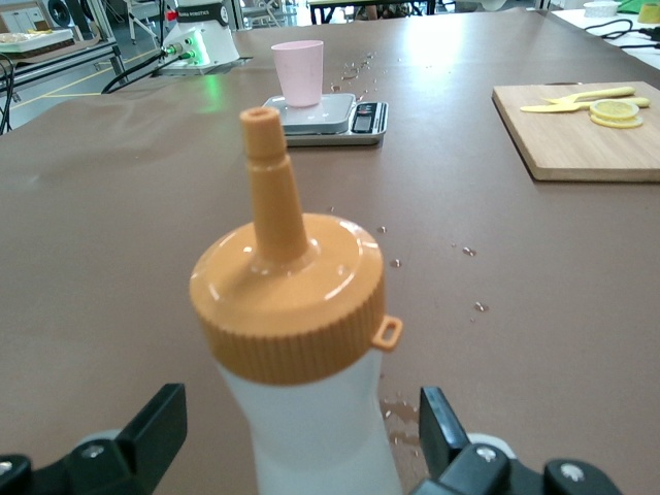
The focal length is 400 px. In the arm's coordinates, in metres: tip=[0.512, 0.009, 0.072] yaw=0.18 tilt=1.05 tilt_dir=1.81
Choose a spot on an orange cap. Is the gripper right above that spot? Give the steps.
Orange cap: at (287, 291)
Spot straight below the gripper: (306, 394)
Error right in the image: about 0.008 m (as if seen from straight overhead; perspective puts the point's pixel left of the landing spot)
Error up in the image: about -0.026 m (as if seen from straight overhead; perspective puts the point's pixel above the landing spot)
Image right, in the arm's axes = (cos(yaw), sin(yaw)) = (cos(0.18), sin(0.18)) = (0.984, 0.179)
Image up, in the arm's axes = (-sin(yaw), cos(yaw)) = (-0.179, 0.984)
Move = error right * image right + error up * image up = 0.008 * (0.984, 0.179) + (-0.026) * (-0.179, 0.984) = (0.013, -0.024) m
New position = tip + move = (0.512, 0.009) + (0.013, -0.024) = (0.525, -0.015) m
Length of the move = sqrt(0.013^2 + (-0.024)^2) = 0.027 m
Lined up (within 0.02 m)? 0.027 >= 0.02, so no
